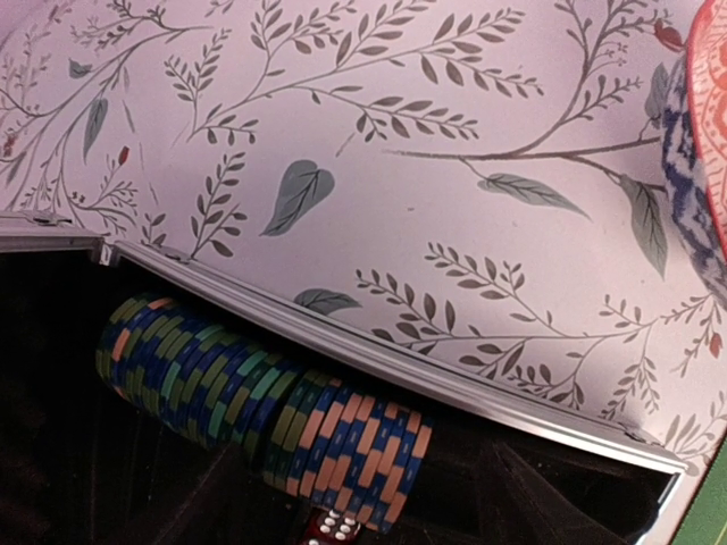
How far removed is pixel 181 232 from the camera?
14.3 centimetres

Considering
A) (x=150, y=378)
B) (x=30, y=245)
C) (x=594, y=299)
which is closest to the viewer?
(x=30, y=245)

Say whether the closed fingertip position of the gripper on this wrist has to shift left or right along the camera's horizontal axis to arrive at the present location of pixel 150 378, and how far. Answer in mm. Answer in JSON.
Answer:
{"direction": "left", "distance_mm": 60}

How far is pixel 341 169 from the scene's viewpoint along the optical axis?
132mm

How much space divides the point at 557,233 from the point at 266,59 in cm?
12.7

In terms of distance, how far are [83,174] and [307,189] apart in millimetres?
119

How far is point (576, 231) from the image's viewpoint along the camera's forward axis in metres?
0.119

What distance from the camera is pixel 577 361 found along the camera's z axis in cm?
12.0

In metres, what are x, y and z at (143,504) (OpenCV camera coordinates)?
(-0.102, 0.112, 0.140)

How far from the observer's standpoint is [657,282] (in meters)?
0.114

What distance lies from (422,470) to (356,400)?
1.57 inches

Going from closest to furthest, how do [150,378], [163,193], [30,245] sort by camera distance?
[30,245] < [150,378] < [163,193]

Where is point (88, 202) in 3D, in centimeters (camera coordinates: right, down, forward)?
(-12.9, -3.1, 15.1)

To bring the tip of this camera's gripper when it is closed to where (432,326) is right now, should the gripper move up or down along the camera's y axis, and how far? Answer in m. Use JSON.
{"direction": "up", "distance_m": 0.032}

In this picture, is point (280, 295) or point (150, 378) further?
point (280, 295)

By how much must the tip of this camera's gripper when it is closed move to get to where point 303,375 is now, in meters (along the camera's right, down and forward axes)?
(-0.016, -0.022, 0.009)

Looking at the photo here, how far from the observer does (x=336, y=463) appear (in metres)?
0.088

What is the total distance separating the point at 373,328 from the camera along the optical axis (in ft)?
0.430

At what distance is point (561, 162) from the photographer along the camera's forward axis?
0.392ft

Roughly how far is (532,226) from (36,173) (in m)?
0.244

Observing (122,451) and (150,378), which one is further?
(122,451)

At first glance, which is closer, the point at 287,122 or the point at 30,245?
the point at 30,245

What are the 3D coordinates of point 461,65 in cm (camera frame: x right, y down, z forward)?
(3.7, -7.3, 12.4)

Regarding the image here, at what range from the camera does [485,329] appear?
125 millimetres

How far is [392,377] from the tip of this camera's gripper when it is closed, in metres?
0.025

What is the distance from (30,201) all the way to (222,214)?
135mm
